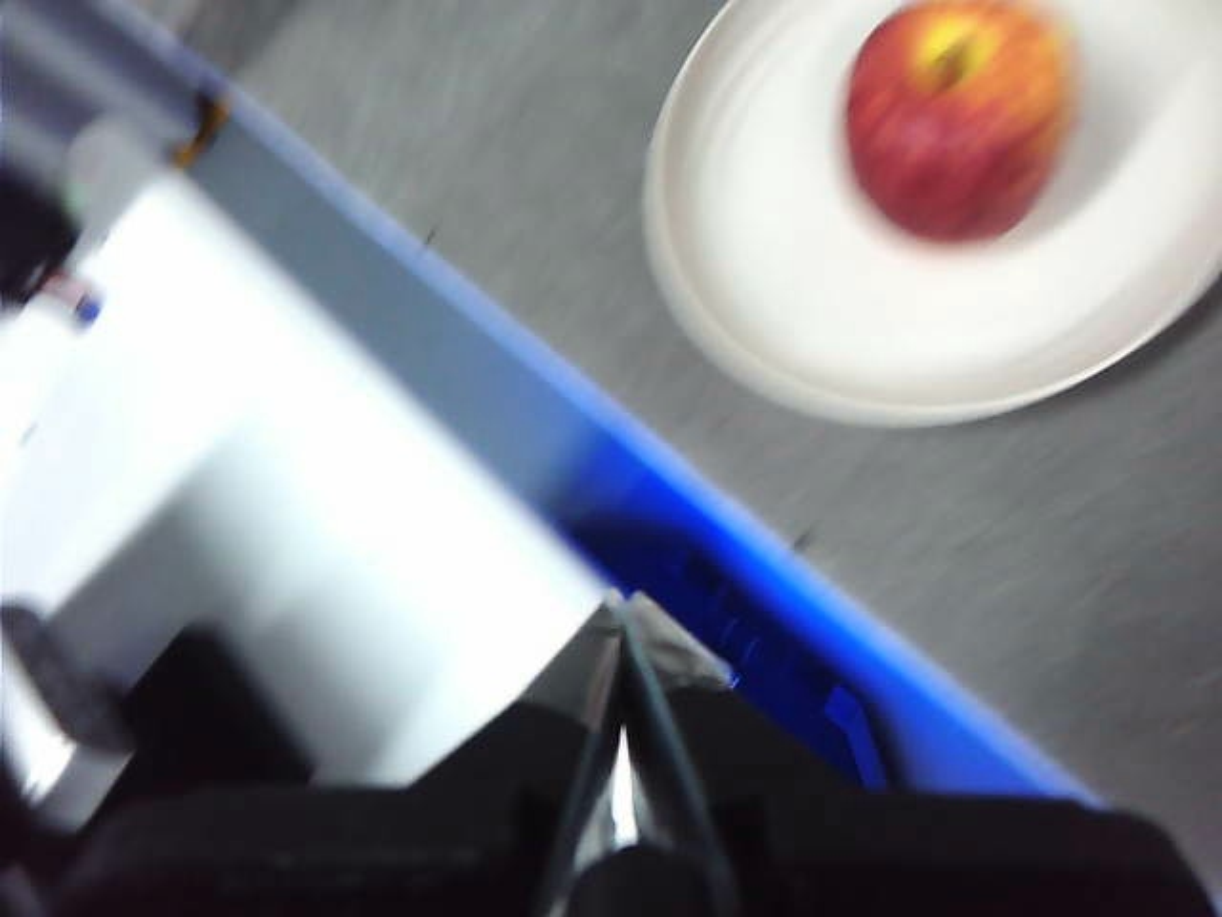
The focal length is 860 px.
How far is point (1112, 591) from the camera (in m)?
0.271
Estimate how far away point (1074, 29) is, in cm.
31.1
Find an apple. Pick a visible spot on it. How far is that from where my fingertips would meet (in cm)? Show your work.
Where the fingertips would meet: pixel (625, 621), depth: about 13.4 cm
Apple: pixel (955, 115), depth: about 25.1 cm
Ahead = object depth - fingertip depth = 25.1 - 13.4 = 11.7 cm
Right of the fingertips: about 9.5 cm
Down from the fingertips: about -12.4 cm
Straight-line distance = sqrt(ahead^2 + right^2 + down^2) = sqrt(11.7^2 + 9.5^2 + (-12.4)^2) = 19.5 cm
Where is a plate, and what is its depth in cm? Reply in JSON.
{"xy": [802, 287], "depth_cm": 32.5}
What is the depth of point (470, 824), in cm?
5.5
